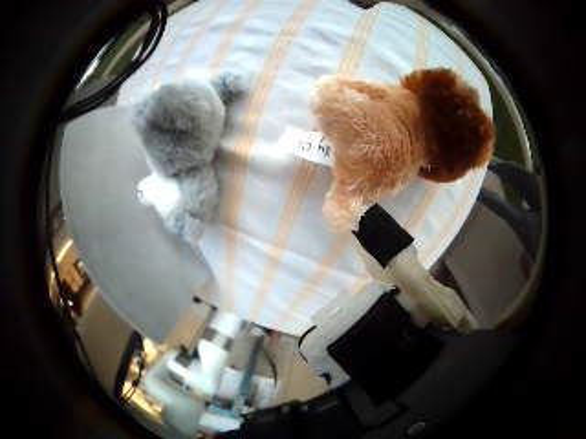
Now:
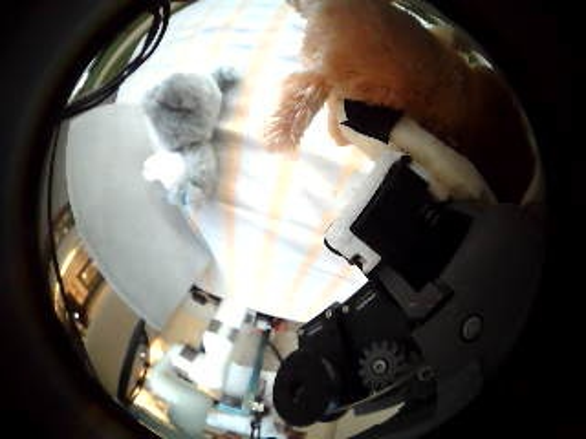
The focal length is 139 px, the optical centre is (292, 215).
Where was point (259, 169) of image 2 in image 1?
[263, 196]
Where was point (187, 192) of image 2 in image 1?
[185, 224]
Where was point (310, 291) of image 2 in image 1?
[308, 312]
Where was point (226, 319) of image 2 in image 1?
[221, 328]
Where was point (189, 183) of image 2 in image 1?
[187, 215]
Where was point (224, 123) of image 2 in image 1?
[227, 142]
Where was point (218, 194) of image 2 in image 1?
[220, 217]
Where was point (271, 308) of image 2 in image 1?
[267, 322]
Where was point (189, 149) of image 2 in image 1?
[186, 175]
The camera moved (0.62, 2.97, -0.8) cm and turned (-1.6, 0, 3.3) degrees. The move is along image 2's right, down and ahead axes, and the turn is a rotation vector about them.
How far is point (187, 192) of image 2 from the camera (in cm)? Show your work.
Same point in image 1: (185, 224)
Lens distortion: too large to triangulate
Depth by eye ≈ 10.5 cm
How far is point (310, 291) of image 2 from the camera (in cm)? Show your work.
Same point in image 1: (308, 312)
Lens distortion: too large to triangulate
Depth by eye ≈ 24.4 cm
